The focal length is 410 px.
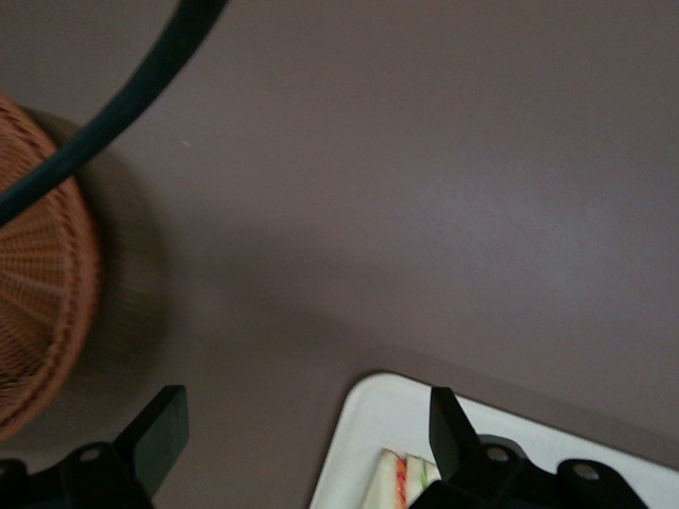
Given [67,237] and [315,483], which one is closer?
[67,237]

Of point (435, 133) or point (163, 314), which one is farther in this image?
point (163, 314)

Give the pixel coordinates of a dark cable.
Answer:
(117, 100)

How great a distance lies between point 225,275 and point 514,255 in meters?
0.229

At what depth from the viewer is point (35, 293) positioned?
333 mm

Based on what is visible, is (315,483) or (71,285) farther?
(315,483)

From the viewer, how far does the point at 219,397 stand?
344 millimetres

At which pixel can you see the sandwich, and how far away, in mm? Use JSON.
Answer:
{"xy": [401, 478], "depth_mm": 327}

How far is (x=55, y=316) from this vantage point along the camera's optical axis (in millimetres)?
334

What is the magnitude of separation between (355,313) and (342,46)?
20.8 centimetres

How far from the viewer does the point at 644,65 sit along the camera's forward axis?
298 mm

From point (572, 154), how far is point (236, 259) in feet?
0.891

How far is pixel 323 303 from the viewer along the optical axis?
1.085ft

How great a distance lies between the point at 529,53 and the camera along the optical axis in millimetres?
304

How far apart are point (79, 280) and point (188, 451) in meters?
0.171

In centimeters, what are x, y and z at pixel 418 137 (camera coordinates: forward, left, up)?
(31.5, -5.8, 9.4)

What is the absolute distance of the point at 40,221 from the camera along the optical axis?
329 mm

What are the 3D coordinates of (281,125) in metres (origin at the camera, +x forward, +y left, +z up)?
(0.324, 0.048, 0.106)

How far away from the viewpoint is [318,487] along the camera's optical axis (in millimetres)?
337
